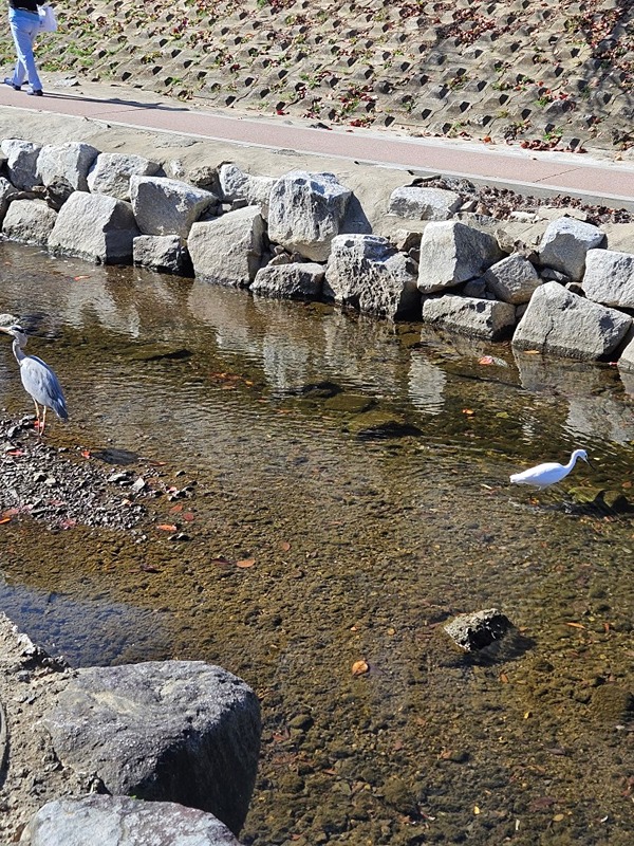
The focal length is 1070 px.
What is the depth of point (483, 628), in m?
4.734
